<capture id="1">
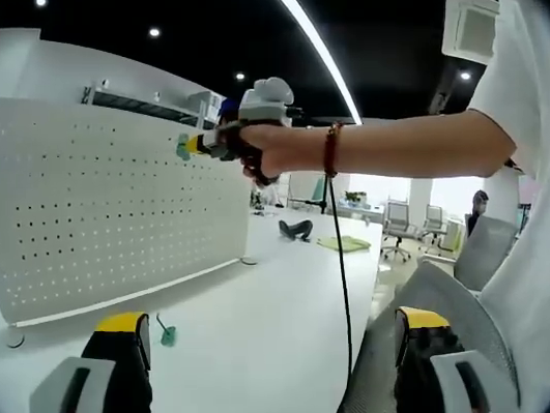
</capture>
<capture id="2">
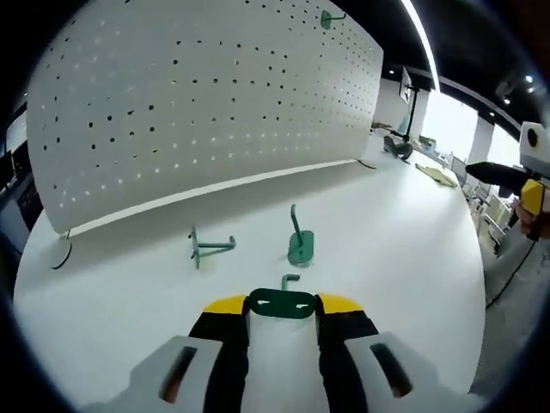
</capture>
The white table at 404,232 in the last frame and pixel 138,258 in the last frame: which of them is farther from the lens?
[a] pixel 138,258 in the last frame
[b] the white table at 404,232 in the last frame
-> b
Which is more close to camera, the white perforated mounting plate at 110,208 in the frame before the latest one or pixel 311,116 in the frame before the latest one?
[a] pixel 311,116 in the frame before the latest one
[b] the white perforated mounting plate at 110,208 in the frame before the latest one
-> b
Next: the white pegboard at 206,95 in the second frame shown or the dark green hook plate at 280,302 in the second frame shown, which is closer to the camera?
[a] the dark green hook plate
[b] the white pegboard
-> a
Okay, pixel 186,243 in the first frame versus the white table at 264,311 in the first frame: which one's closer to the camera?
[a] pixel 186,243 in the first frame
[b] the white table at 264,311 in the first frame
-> b
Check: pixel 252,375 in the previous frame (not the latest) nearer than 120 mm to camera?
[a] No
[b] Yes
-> a
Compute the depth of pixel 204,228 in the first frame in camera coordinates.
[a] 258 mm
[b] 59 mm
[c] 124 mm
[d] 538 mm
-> d
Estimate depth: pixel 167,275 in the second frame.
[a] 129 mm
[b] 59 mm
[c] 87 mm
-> a
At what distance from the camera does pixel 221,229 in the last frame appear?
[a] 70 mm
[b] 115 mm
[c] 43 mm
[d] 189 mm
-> d
